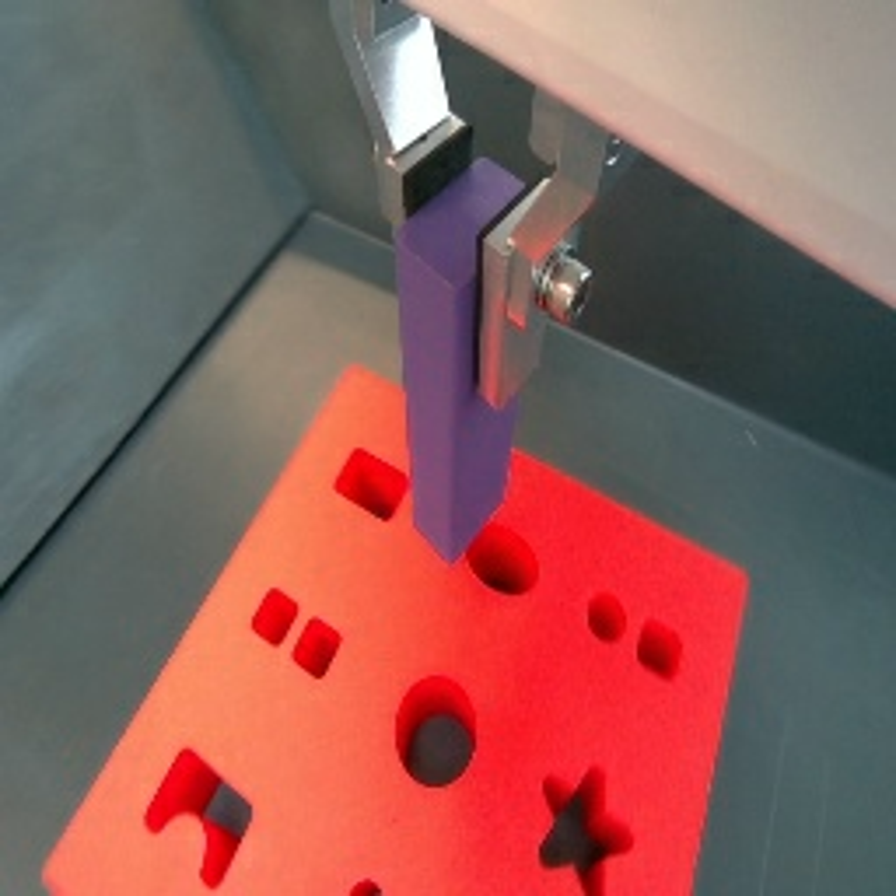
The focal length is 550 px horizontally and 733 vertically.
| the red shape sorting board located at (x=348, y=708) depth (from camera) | 239 mm |
